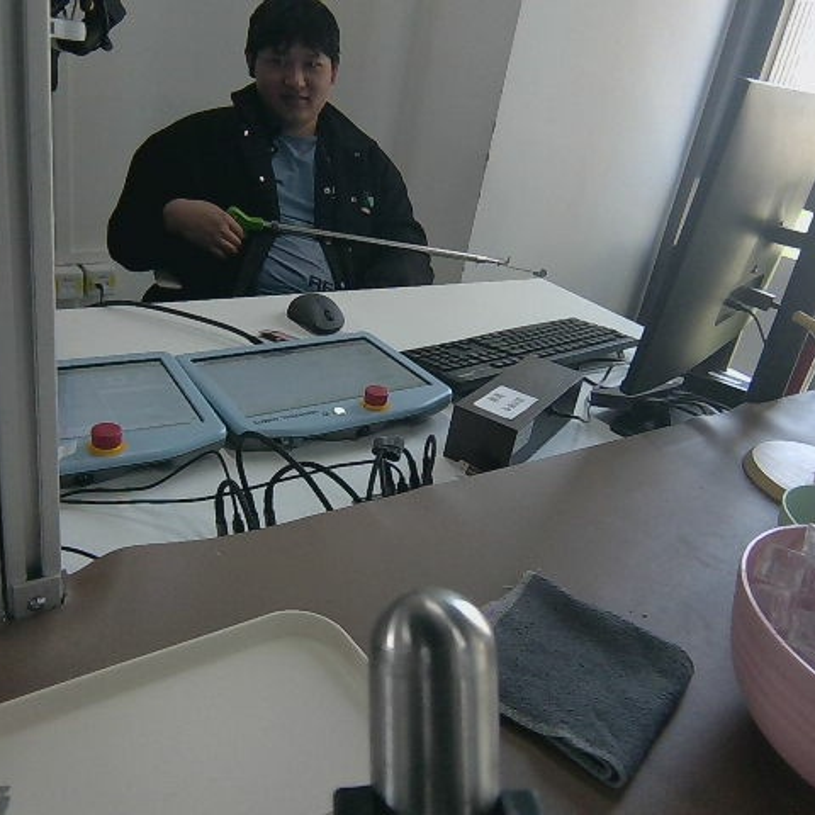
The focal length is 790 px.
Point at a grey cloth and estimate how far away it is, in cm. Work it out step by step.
Position in the image: (586, 678)
Edge pixels: (490, 619), (662, 727)
Size in the image = √((662 - 490)² + (727 - 619)²) = 203 px
Real size ≈ 11.6 cm
Distance = focal length × real size / size in the image = 790 × 11.6 / 203 = 45.1 cm
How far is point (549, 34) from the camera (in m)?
2.114
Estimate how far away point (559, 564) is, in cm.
59.1
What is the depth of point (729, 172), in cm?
74.6
